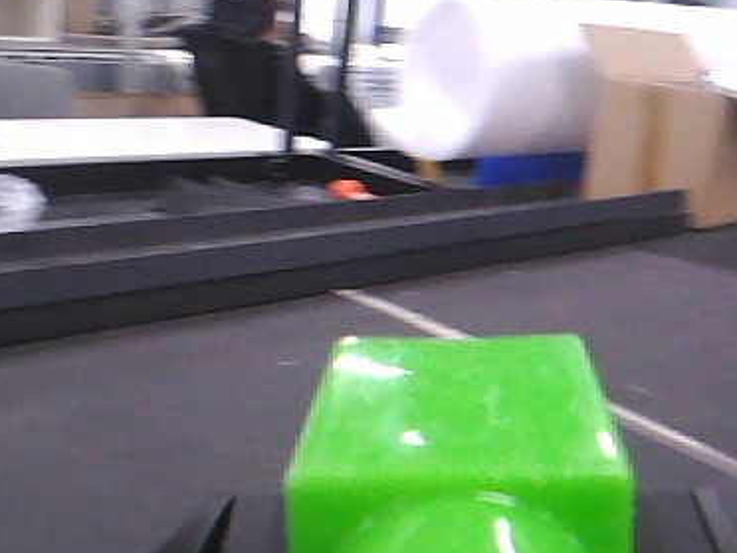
Need to know if the raised black rail at (232, 252) is further from the camera than the dark grey conveyor at (72, 441).
Answer: yes
Is the open cardboard box at (706, 131) farther from the camera than the glossy green block at (456, 441), or is it the other way around? Reply in plain English.
Answer: From the camera's viewpoint, the farther of the open cardboard box at (706, 131) and the glossy green block at (456, 441) is the open cardboard box.
Need to know how much deeper the point at (658, 306) is than the point at (646, 361). Reply in plain English.
Answer: Behind the point at (646, 361), at a greater camera distance, sits the point at (658, 306), by 18.1 centimeters.
what depth is the point at (627, 213) at
Reply in plain English.
Answer: The photo places the point at (627, 213) at a depth of 163.4 centimeters.
What's the depth to the point at (583, 375)? Reply in plain English.
Answer: The point at (583, 375) lies at roughly 12.2 centimeters from the camera.
Is the point at (88, 280) more than 49 centimeters from where the picture was taken?
Answer: yes
How far does the camera sit from the point at (581, 442)? Reply in plain English.
Answer: The range from the camera to the point at (581, 442) is 10.8 centimeters.
